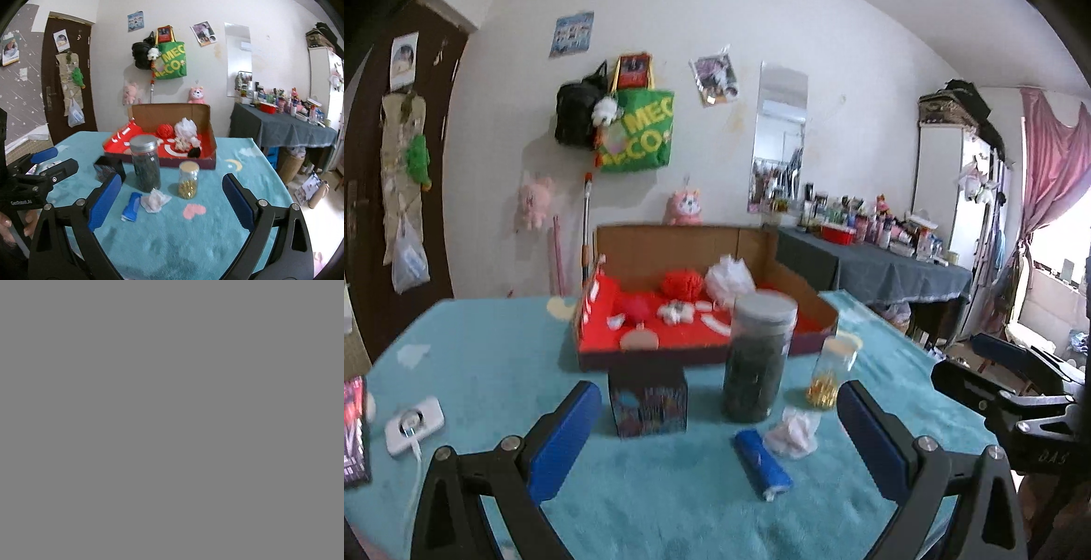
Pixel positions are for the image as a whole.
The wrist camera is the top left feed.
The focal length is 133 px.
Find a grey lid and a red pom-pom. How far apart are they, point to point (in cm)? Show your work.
Grey lid: at (143, 143), depth: about 25.1 cm
Red pom-pom: at (164, 130), depth: about 55.1 cm
Gap in the image plane: about 4.7 cm
Depth gap = 55.1 - 25.1 = 30.0 cm
Total distance = sqrt(gap in the image plane^2 + depth gap^2) = sqrt(4.7^2 + 30.0^2) = 30.4 cm
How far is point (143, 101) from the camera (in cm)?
151.0
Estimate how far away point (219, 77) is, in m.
1.24
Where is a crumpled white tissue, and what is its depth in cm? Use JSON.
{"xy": [155, 201], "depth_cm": 24.9}
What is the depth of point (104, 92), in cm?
155.7
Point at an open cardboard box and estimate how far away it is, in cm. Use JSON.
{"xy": [212, 133], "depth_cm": 42.6}
